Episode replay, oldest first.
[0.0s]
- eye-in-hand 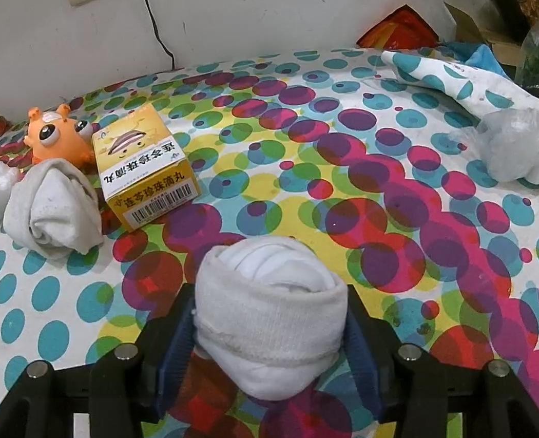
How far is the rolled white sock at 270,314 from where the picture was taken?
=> Approx. 91 millimeters.
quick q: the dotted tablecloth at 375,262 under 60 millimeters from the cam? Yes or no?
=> No.
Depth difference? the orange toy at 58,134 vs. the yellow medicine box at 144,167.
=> Approx. 29 millimeters.
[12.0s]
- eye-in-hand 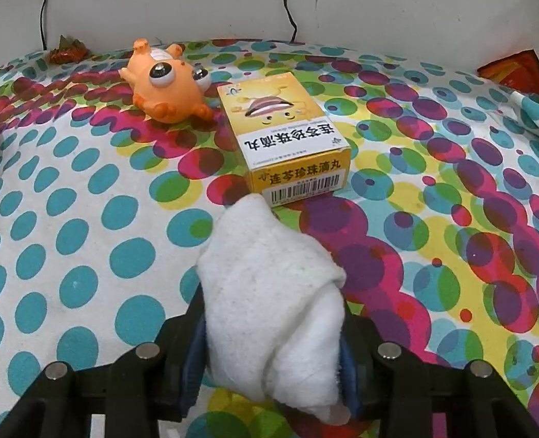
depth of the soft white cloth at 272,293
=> Approx. 88 millimeters.
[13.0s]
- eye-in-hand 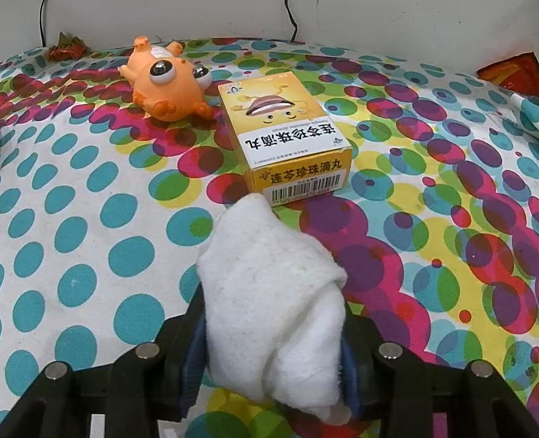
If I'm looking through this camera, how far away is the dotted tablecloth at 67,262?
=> Approx. 144 millimeters.
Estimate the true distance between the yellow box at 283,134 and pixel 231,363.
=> Approx. 109 millimeters.
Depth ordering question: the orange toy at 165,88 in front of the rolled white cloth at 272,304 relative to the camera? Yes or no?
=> No.
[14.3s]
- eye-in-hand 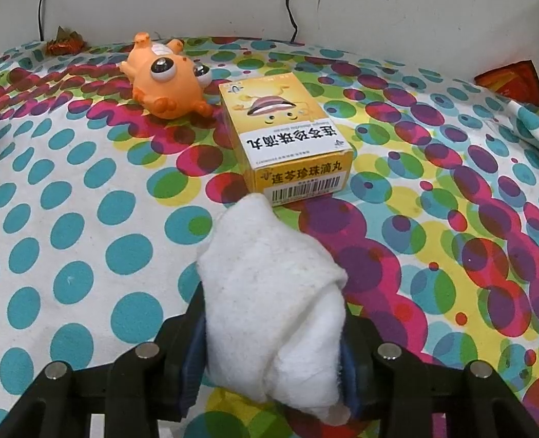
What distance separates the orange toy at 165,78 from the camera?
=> Approx. 176 millimeters.
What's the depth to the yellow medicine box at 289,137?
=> Approx. 151 millimeters.
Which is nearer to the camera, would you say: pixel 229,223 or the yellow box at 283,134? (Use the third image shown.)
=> Pixel 229,223.
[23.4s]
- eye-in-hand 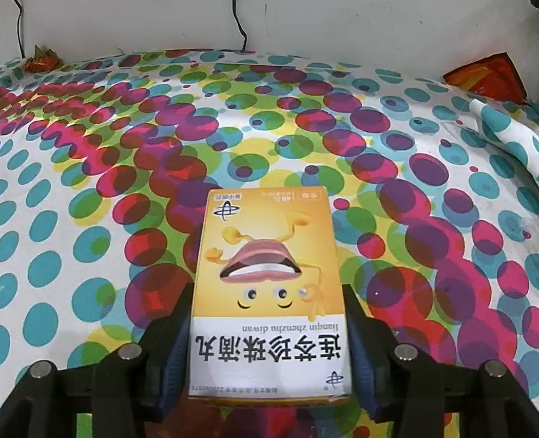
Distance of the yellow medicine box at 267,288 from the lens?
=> Approx. 105 millimeters.
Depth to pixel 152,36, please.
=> Approx. 299 millimeters.
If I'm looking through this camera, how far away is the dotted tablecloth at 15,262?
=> Approx. 145 millimeters.
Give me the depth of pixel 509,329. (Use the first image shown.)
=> Approx. 106 millimeters.
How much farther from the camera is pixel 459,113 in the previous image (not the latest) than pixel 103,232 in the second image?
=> 69 millimeters.
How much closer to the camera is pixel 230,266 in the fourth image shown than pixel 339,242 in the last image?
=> 55 millimeters.
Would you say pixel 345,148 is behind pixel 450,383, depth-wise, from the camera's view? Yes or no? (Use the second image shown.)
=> Yes.
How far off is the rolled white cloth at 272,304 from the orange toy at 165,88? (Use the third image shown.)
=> Approx. 158 millimeters.
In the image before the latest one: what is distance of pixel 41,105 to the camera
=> Approx. 239 millimeters.
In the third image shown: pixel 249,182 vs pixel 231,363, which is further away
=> Pixel 249,182.
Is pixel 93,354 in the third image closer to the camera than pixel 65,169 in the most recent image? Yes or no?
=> Yes.
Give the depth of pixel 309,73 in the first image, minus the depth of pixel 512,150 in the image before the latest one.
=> 68 millimeters.
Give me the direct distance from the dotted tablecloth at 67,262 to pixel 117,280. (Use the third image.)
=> Approx. 37 millimeters.
